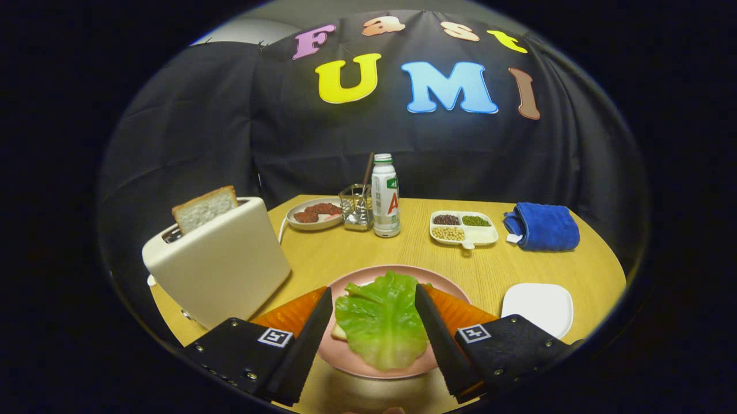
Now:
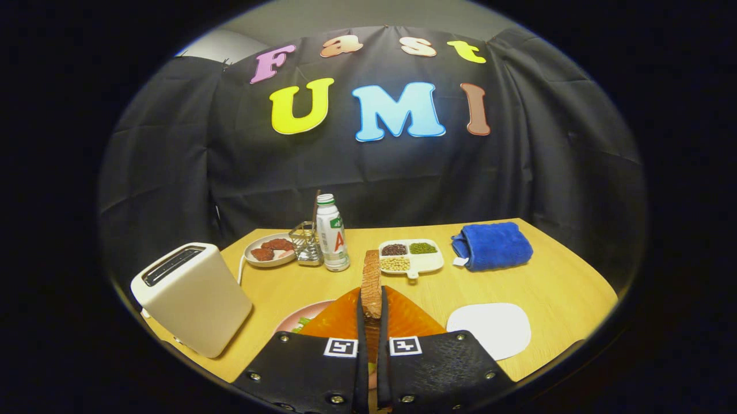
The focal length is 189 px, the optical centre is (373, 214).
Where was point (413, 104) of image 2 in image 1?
[464, 82]
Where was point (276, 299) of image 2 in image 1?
[316, 263]
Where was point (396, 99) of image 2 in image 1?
[447, 75]
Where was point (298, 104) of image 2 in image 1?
[346, 76]
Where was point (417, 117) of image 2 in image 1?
[469, 94]
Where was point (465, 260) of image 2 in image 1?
[519, 237]
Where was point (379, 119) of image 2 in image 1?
[430, 93]
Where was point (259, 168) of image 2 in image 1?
[305, 136]
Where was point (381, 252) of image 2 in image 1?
[433, 221]
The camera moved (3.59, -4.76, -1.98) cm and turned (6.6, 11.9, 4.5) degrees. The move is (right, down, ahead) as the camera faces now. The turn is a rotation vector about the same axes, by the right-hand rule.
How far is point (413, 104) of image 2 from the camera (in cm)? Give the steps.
Match in image 1: (464, 82)
Lens distortion: too large to triangulate
Depth ≈ 63.0 cm
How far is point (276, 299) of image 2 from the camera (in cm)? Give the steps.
Match in image 1: (316, 263)
Lens distortion: too large to triangulate
Depth ≈ 32.0 cm
